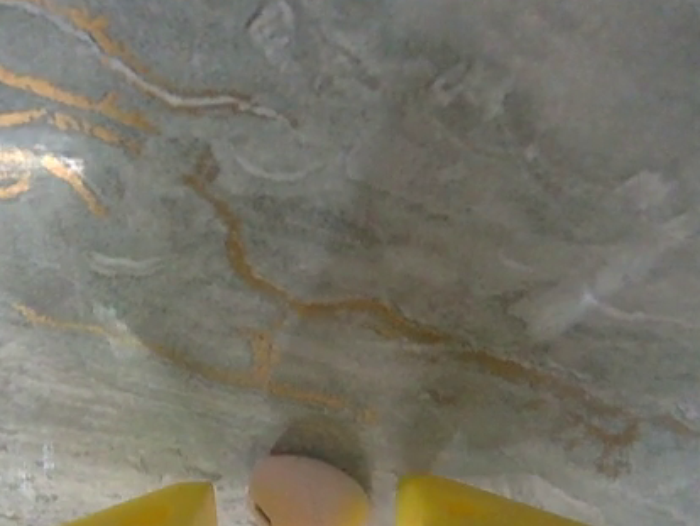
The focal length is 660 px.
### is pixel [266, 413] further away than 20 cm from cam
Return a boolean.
false

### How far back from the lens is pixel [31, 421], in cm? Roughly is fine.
about 9 cm

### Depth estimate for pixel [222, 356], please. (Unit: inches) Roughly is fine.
about 3 in

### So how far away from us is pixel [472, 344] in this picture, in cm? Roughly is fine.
about 8 cm

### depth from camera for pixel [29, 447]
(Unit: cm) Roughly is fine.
about 9 cm

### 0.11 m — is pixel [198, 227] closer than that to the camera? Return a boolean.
true

